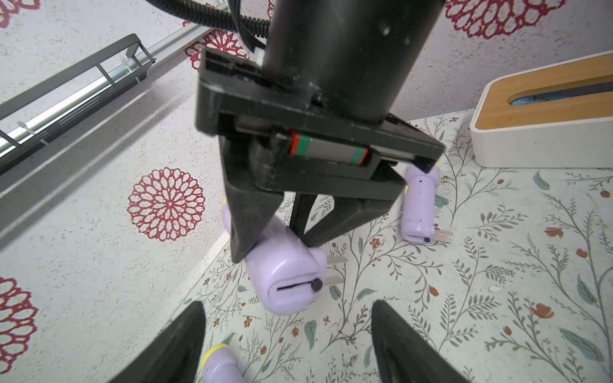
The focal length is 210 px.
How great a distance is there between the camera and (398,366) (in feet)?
0.254

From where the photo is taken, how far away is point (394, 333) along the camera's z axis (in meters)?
0.075

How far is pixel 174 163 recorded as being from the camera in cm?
52.2

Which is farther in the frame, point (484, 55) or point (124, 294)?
point (124, 294)

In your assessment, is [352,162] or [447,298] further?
[447,298]

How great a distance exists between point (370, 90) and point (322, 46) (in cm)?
2.0

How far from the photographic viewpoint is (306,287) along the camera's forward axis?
0.373 ft

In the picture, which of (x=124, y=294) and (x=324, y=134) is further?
(x=124, y=294)

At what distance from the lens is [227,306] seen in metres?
0.416

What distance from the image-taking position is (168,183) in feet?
1.693

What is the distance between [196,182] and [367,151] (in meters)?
0.549

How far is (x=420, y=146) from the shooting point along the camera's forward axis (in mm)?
84

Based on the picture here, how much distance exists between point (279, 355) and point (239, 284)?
17.0 centimetres

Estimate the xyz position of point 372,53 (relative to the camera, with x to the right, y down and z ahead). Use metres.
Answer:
(0.024, -0.038, 0.064)

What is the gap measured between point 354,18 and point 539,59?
0.515 m

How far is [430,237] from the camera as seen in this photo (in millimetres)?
271

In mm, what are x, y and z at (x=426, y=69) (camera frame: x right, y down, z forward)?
(294, -247, 469)

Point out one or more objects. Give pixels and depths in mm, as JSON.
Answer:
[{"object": "white wood-topped box", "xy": [544, 125], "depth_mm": 237}]
